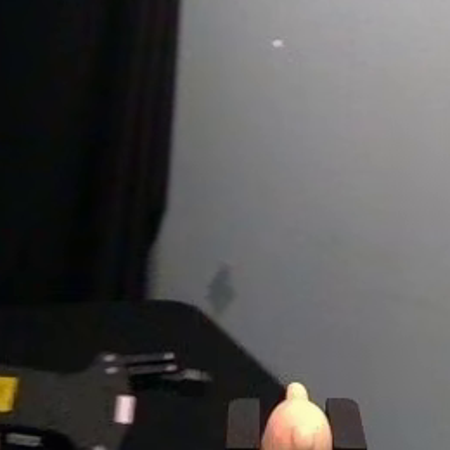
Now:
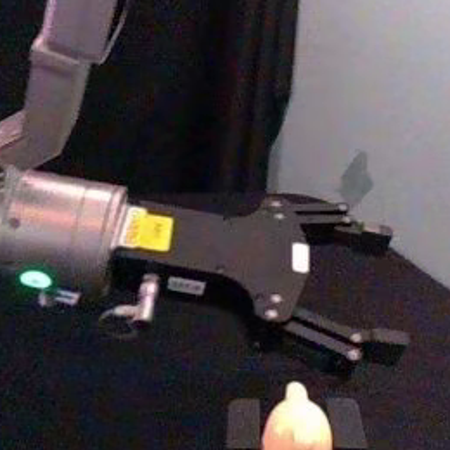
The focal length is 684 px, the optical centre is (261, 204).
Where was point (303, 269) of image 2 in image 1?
[126, 419]
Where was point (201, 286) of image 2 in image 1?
[37, 439]
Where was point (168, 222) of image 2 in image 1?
[12, 382]
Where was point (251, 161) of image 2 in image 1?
[131, 268]
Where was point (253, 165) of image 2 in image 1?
[133, 271]
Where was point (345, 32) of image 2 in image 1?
[212, 156]
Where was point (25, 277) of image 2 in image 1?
out of view
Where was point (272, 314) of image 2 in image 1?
out of view
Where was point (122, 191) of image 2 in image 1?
out of view
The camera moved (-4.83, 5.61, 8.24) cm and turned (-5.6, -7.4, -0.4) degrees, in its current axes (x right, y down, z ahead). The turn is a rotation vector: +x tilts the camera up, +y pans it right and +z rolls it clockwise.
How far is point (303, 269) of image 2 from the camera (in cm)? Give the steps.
Match in image 1: (126, 419)
Lens distortion: small
Corrected for the turn = (126, 419) rotated by (5.6, 7.4, 0.4) degrees = (217, 344)
Shift in x = 217 - 303 = -86 px
Pixels from centre = 217 - 261 = -44 px
Depth = (focal length * move right - pixels from centre * move ahead) / shift = (684 * (-4.83) - (-44) * 8.24) / (-86) = (-3303.72 - (-362.56)) / (-86) = -2941.16 / (-86) = 34.2 cm
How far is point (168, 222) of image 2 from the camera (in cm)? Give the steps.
Match in image 1: (12, 382)
Lens distortion: small
Corrected for the turn = (12, 382) rotated by (5.6, 7.4, 0.4) degrees = (111, 306)
Shift in y = 306 - 222 = 84 px
Pixels from centre = 306 - 204 = 102 px
Depth = (focal length * move down - pixels from centre * move ahead) / shift = (684 * 5.61 - 102 * 8.24) / 84 = (3837.24 - 840.48) / 84 = 2996.76 / 84 = 35.7 cm
